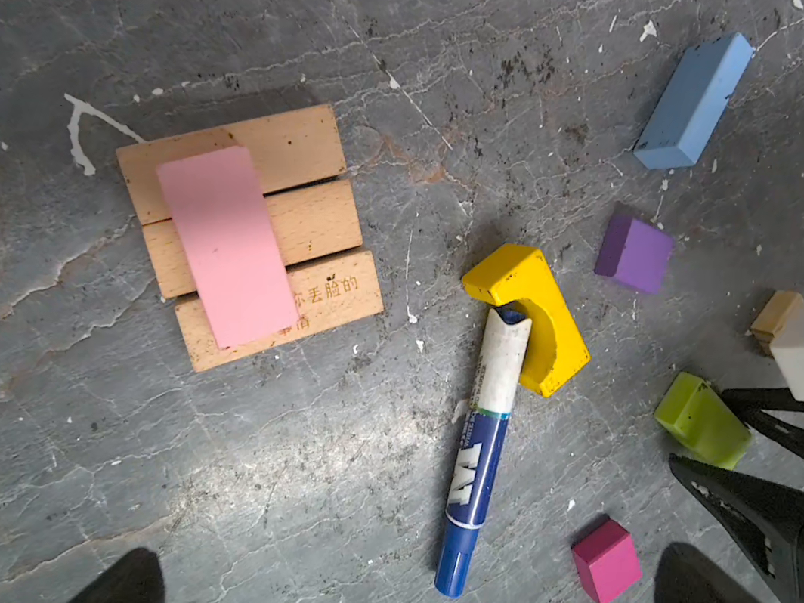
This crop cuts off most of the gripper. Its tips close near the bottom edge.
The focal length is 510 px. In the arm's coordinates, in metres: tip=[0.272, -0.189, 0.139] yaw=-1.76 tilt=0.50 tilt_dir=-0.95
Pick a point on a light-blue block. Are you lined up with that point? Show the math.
Light-blue block: at (711, 66)
Going straight down, the gripper lands at: (296, 386)
Error right in the picture ≈ 0.193 m
Error up in the picture ≈ 0.133 m
Picture right, in the arm's axes = (cos(yaw), sin(yaw)) = (cos(-1.76), sin(-1.76)) = (-0.188, -0.982)
Picture up, in the arm's axes = (-sin(yaw), cos(yaw)) = (0.982, -0.188)
Move = error right · picture right + error up · picture up = 0.193 · (-0.188, -0.982) + 0.133 · (0.982, -0.188) = (0.094, -0.215) m
Target = tip + move = (0.272, -0.189) + (0.094, -0.215) = (0.366, -0.404) m
Length of the move = √(0.094² + (-0.215)²) = 0.235 m
Lined up (within 0.02 m)? 0.235 ≥ 0.02, so no
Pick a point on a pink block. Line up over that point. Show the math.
Pink block: at (208, 186)
Going straight down, the gripper lands at: (296, 386)
Error right in the picture ≈ -0.032 m
Error up in the picture ≈ 0.074 m
Picture right, in the arm's axes = (cos(yaw), sin(yaw)) = (cos(-1.76), sin(-1.76)) = (-0.188, -0.982)
Picture up, in the arm's axes = (-sin(yaw), cos(yaw)) = (0.982, -0.188)
Move = error right · picture right + error up · picture up = -0.032 · (-0.188, -0.982) + 0.074 · (0.982, -0.188) = (0.079, 0.018) m
Target = tip + move = (0.272, -0.189) + (0.079, 0.018) = (0.351, -0.171) m
Length of the move = √(0.079² + 0.018²) = 0.081 m
Already lined up (within 0.02 m)? 0.081 ≥ 0.02, so no
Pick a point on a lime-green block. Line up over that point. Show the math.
Lime-green block: at (691, 412)
Going straight down, the gripper lands at: (296, 386)
Error right in the picture ≈ 0.214 m
Error up in the picture ≈ -0.034 m
Picture right, in the arm's axes = (cos(yaw), sin(yaw)) = (cos(-1.76), sin(-1.76)) = (-0.188, -0.982)
Picture up, in the arm's axes = (-sin(yaw), cos(yaw)) = (0.982, -0.188)
Move = error right · picture right + error up · picture up = 0.214 · (-0.188, -0.982) + (-0.034) · (0.982, -0.188) = (-0.074, -0.204) m
Target = tip + move = (0.272, -0.189) + (-0.074, -0.204) = (0.198, -0.393) m
Length of the move = √((-0.074)² + (-0.204)²) = 0.217 m
Already lined up (within 0.02 m)? 0.217 ≥ 0.02, so no
